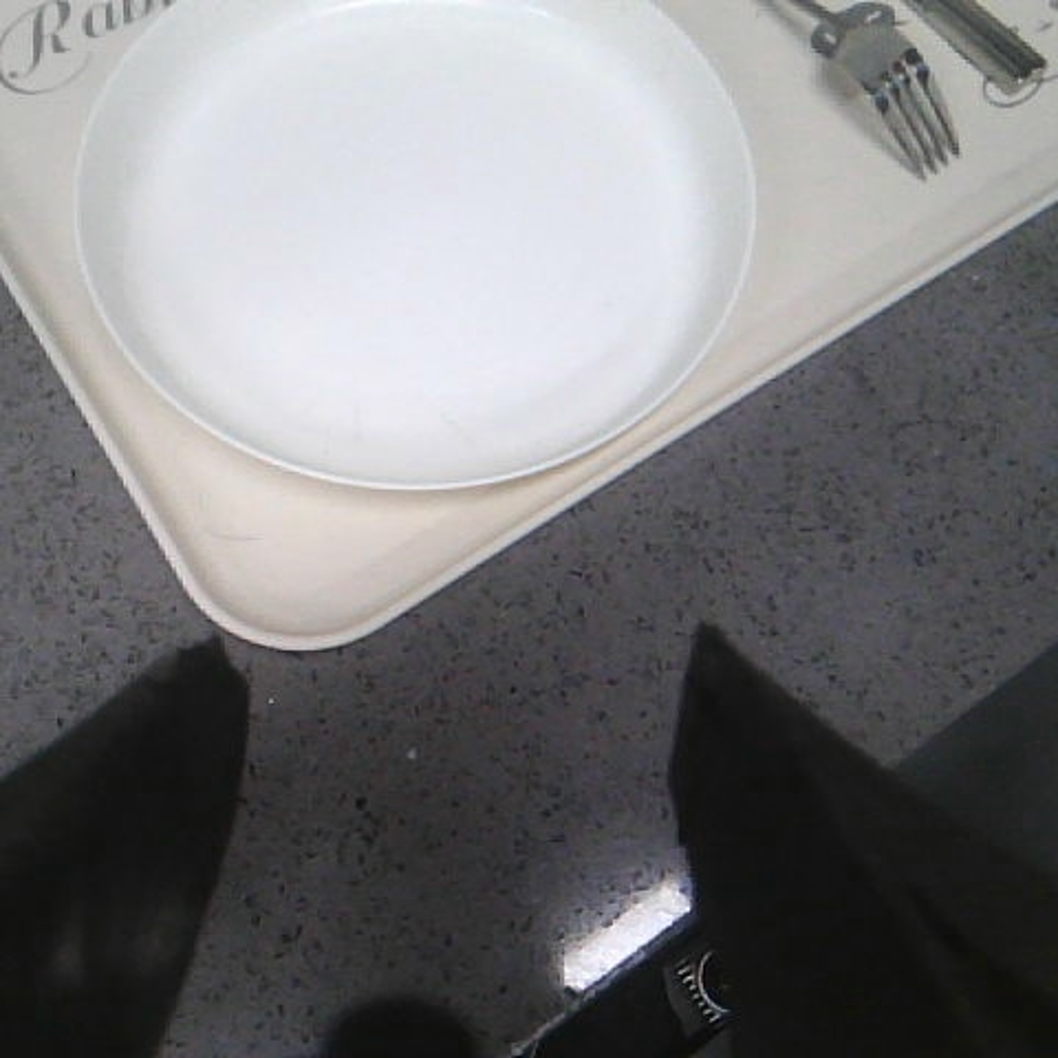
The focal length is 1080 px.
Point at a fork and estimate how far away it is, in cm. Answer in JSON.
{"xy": [858, 38], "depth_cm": 32.8}
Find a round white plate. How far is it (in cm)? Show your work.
Location: (417, 243)
Edges: (80, 244), (748, 244)
Size in the image = 748 - 80 = 668 px
True size: about 18.1 cm
Distance = focal length * true size / size in the image = 1080 * 18.1 / 668 = 29.3 cm
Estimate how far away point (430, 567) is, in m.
0.28
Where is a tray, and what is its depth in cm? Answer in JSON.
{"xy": [298, 563], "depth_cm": 27.5}
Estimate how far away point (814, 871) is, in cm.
8.6
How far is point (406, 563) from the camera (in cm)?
27.6
